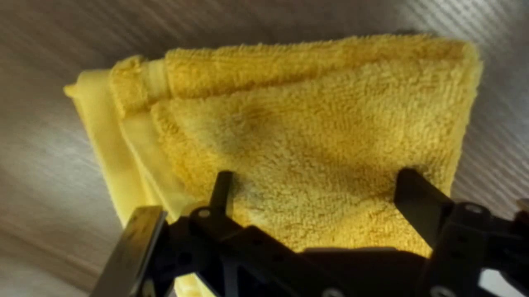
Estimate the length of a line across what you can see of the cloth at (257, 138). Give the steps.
Real span ≈ 18.3 cm
Endpoints: (87, 132), (461, 146)
Span in the image = √((461 − 87)² + (146 − 132)²) = 374 px
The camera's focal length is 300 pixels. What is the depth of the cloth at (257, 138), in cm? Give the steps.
Distance = focal length × real span ÷ span in the image = 300 × 18.3 ÷ 374 = 14.7 cm
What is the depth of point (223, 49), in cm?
13.8
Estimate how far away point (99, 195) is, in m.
0.187
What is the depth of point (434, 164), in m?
0.151
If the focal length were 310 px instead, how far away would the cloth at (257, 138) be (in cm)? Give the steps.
Distance = focal length × real span ÷ span in the image = 310 × 18.3 ÷ 374 = 15.2 cm
